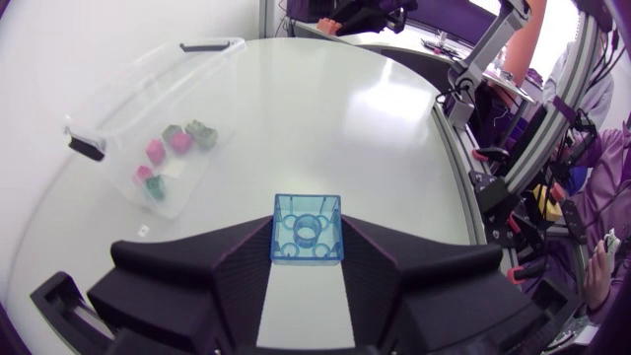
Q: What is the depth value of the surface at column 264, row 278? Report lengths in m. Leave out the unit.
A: 0.084
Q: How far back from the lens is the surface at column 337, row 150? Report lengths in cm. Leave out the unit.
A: 41.3
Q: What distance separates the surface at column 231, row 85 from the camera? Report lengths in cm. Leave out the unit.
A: 35.1
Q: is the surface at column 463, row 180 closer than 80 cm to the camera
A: Yep.
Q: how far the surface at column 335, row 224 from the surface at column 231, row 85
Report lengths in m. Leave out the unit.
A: 0.329
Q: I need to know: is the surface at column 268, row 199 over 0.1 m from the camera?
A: Yep.
